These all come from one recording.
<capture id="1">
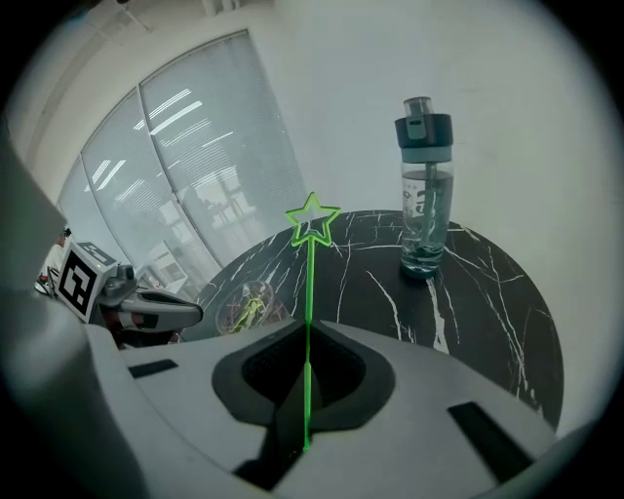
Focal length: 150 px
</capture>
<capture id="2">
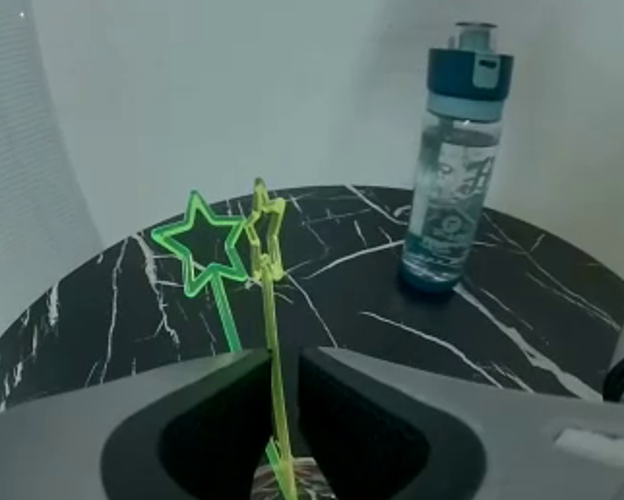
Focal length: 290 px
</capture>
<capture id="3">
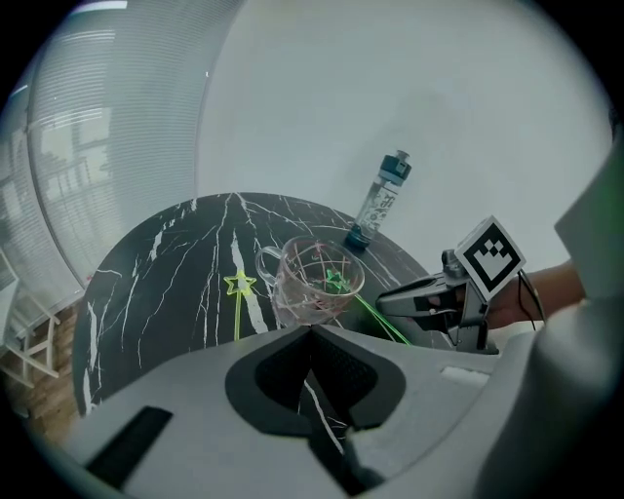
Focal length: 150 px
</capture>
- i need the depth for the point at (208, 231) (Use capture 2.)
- 16.6 inches
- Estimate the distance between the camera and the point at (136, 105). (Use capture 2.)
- 27.8 inches
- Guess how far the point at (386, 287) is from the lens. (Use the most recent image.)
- 11.7 inches
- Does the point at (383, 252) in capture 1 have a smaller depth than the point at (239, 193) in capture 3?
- Yes
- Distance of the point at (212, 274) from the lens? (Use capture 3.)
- 7.5 inches
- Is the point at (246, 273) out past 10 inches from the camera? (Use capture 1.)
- Yes
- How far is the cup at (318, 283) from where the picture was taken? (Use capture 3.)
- 8.6 inches
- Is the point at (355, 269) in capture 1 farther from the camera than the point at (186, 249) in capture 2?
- No
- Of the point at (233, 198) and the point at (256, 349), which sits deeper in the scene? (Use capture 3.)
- The point at (233, 198)
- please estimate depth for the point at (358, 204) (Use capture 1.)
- 51.9 inches
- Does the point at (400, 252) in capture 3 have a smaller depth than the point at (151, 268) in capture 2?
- No
